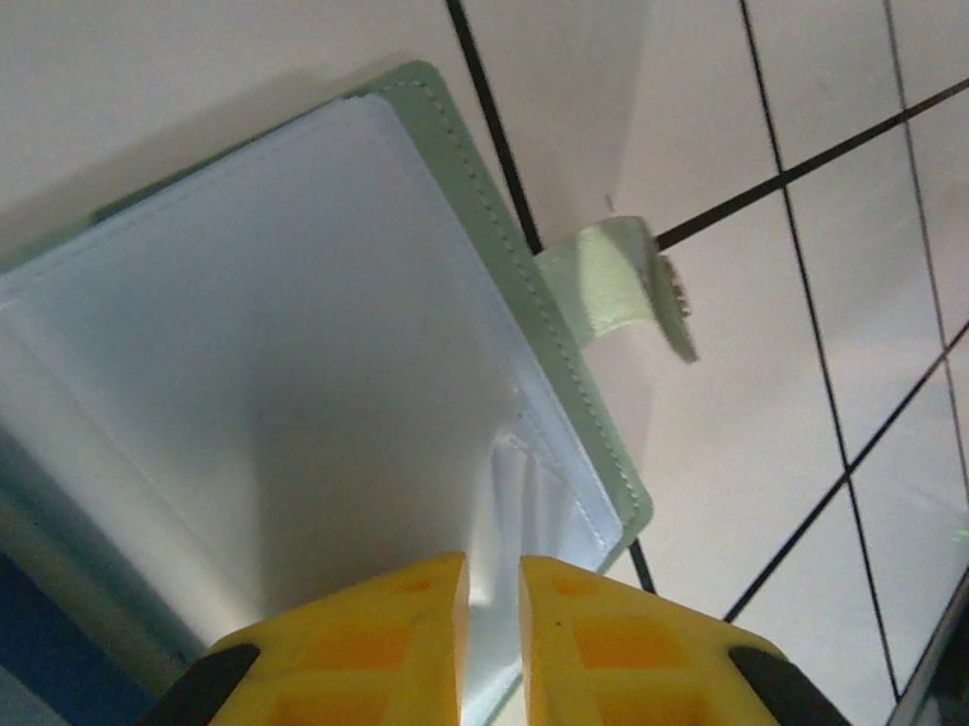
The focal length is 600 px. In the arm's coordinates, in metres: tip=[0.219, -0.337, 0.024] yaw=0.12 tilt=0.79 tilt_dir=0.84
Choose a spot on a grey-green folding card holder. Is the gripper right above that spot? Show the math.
Grey-green folding card holder: at (294, 369)
Where the gripper would land: (455, 569)
Offset right in the image: about -0.028 m
Offset up in the image: about 0.034 m
Image right, in the arm's axes = (cos(yaw), sin(yaw)) = (cos(0.12), sin(0.12)) = (0.993, 0.120)
Image up, in the arm's axes = (-sin(yaw), cos(yaw)) = (-0.120, 0.993)
Move = offset right * image right + offset up * image up = -0.028 * (0.993, 0.120) + 0.034 * (-0.120, 0.993) = (-0.032, 0.030) m
Target = tip + move = (0.219, -0.337) + (-0.032, 0.030) = (0.187, -0.307) m
Distance to move = sqrt((-0.032)^2 + 0.030^2) = 0.044 m
Lined up (within 0.02 m)? 0.044 >= 0.02, so no
